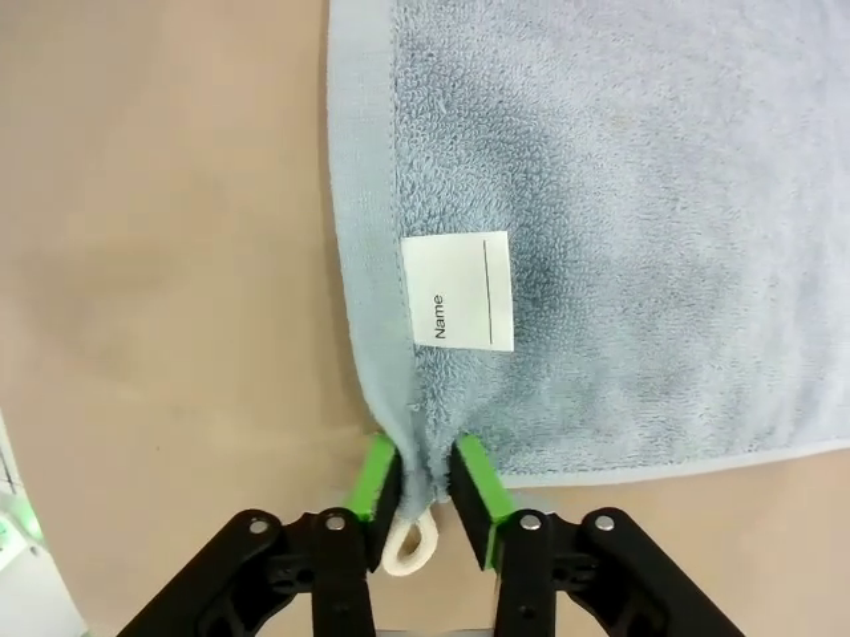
Q: how far away is the white label at (458,272) from the blue towel at (654,146)
Tell me briefly.
A: About 7.2 cm, straight-line.
Q: Do you know how wide the white label is? Tell me briefly.
A: Maybe 3.0 cm.
Q: Camera distance of the white label? Answer in a sentence.
A: The camera is 13.7 cm from the white label.
